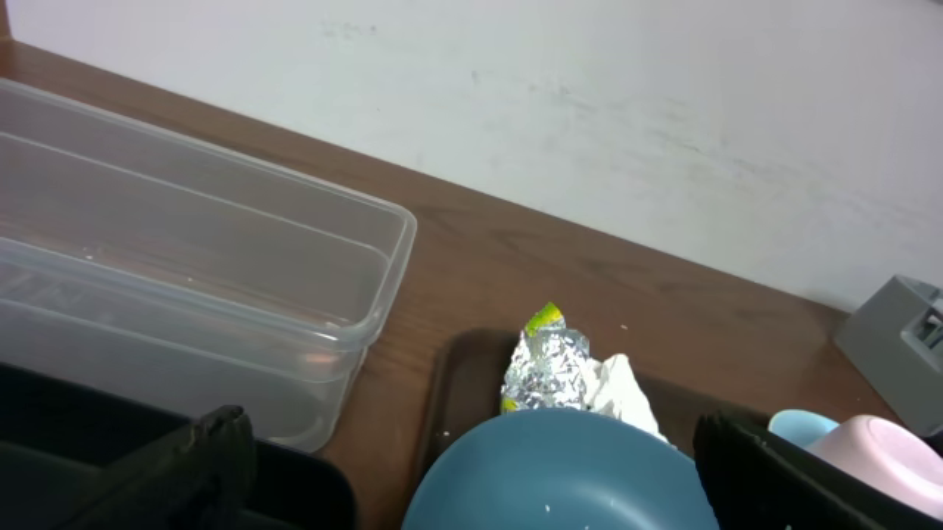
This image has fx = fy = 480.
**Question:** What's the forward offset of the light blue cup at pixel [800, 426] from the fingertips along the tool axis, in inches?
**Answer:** About 7.2 in.

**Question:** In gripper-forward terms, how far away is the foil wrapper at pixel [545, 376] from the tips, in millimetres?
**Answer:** About 183 mm.

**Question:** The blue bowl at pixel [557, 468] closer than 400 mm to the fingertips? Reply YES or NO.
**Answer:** YES.

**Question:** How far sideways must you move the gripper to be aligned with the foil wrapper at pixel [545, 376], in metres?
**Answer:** 0.047 m to the right.

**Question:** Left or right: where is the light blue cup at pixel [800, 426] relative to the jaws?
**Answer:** Right.

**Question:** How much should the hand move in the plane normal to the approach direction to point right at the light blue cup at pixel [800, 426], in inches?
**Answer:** 9.2 in to the right and 7.1 in down.

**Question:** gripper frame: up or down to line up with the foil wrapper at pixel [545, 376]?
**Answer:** Down.

